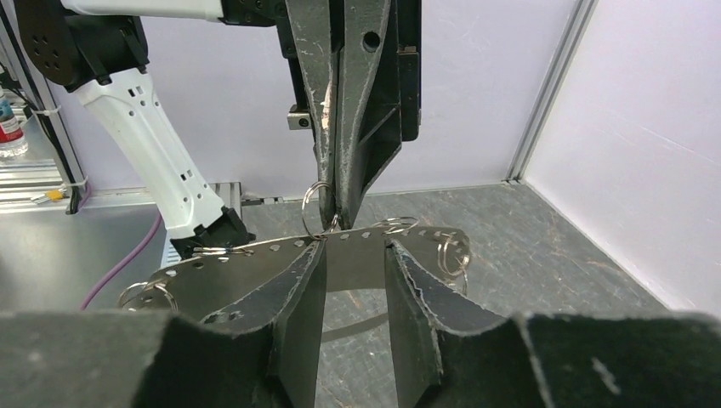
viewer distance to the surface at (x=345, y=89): 0.157 metres
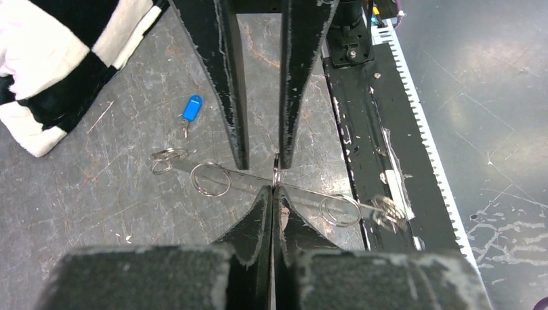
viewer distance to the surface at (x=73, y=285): 0.032 metres
